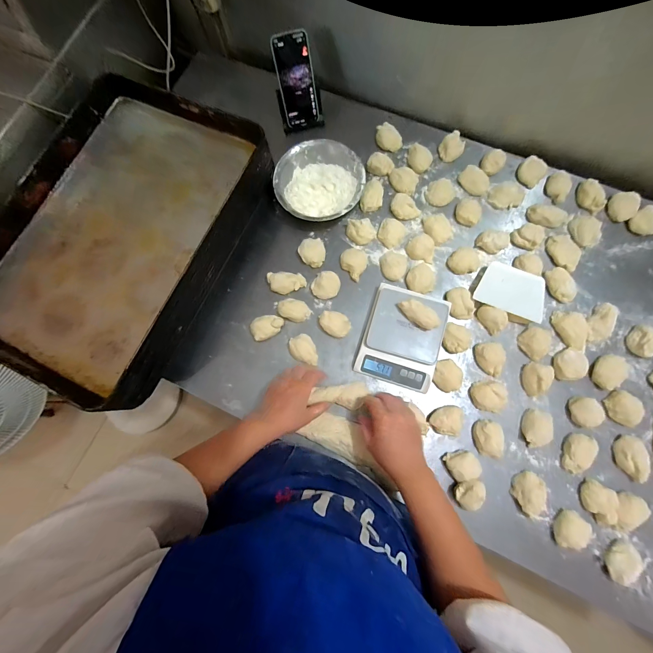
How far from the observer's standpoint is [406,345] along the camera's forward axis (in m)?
0.581

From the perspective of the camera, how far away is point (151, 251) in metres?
0.601

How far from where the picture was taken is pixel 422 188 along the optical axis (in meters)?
0.684

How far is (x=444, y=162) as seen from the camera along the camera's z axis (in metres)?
0.691

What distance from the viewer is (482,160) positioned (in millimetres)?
683

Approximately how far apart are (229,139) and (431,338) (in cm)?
57.5

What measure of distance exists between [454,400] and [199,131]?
759 millimetres

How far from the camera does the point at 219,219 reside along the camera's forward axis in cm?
55.7

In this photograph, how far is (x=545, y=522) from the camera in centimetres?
52.9

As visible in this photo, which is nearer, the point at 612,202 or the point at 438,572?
the point at 438,572

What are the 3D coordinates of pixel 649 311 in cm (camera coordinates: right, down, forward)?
(64.7, -3.1, 60.2)

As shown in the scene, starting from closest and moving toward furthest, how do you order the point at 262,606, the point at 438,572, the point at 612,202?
the point at 262,606 → the point at 438,572 → the point at 612,202

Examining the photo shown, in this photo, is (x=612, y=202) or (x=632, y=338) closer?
(x=632, y=338)

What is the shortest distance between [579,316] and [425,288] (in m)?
0.296

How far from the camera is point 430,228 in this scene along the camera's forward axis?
64.4 centimetres

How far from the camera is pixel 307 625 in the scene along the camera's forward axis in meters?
0.174

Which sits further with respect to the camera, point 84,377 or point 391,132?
point 391,132

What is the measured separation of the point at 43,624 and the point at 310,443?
449mm

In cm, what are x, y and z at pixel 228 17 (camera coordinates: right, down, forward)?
(-23.7, -74.7, 72.6)

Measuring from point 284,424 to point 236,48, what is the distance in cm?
95.2

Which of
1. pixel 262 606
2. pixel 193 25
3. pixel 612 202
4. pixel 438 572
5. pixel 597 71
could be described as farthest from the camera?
pixel 193 25

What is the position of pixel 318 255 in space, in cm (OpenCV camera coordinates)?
(-1.7, -15.1, 63.6)

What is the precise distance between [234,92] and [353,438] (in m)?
0.995
